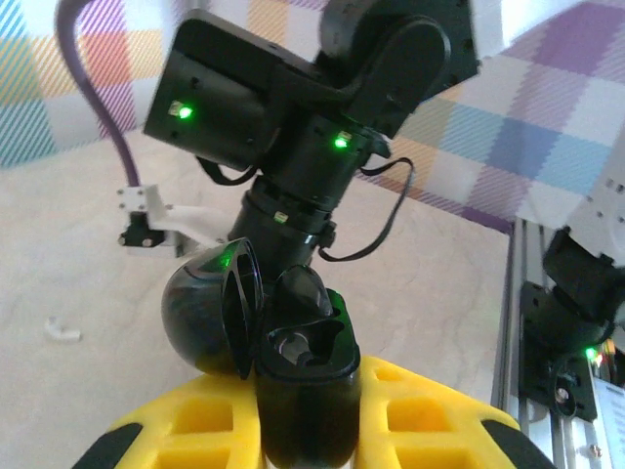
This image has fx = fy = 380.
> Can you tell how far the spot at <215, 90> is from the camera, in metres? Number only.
0.189
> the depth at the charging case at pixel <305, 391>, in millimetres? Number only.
63
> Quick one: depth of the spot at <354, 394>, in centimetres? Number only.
6.7
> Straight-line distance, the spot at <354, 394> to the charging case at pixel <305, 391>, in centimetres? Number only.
1.0
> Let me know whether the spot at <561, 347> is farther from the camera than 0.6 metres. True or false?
False
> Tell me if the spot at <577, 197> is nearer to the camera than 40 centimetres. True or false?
False
